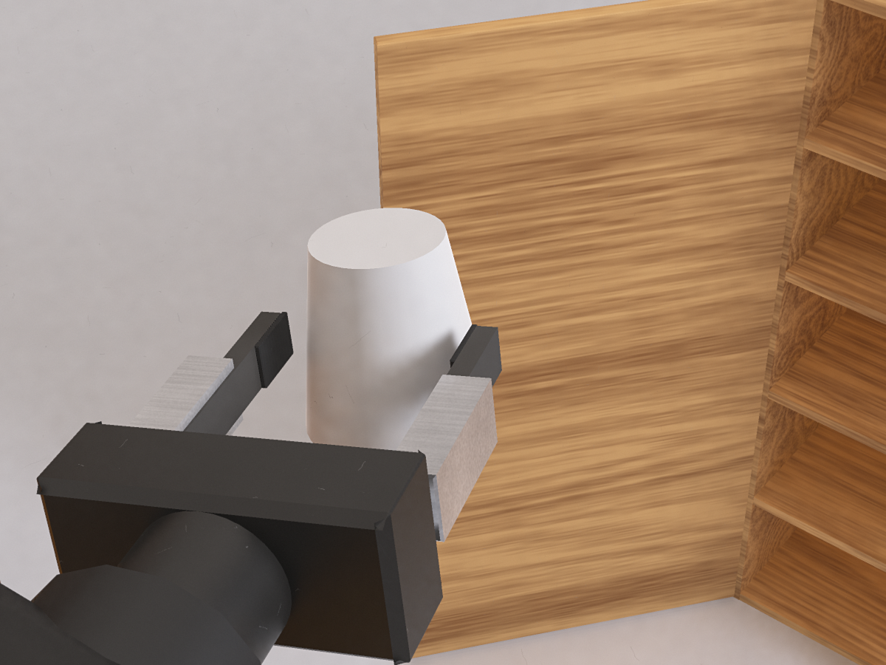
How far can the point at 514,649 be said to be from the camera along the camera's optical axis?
190.4 centimetres

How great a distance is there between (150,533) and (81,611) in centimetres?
6.5

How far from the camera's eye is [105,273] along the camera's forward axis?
7.873 ft

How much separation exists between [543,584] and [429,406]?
1.25m

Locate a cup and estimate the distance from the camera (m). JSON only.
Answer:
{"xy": [378, 324], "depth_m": 0.691}

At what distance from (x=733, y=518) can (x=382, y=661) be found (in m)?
0.40

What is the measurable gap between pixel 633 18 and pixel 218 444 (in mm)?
923

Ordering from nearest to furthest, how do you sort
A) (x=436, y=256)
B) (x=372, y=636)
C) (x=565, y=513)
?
1. (x=372, y=636)
2. (x=436, y=256)
3. (x=565, y=513)

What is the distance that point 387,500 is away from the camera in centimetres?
56.3

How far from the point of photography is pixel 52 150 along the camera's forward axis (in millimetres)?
2620

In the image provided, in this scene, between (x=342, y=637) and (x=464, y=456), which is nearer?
(x=342, y=637)

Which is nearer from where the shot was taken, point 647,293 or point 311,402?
point 311,402

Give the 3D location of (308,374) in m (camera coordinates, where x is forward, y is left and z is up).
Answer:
(0.726, 0.054, -0.017)

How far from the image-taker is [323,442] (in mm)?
723

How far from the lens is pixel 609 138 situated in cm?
152.0

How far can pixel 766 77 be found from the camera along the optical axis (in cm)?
151.9

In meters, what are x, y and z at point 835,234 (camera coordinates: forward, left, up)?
(1.702, -0.370, 0.092)

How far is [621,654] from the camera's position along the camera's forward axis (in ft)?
6.22
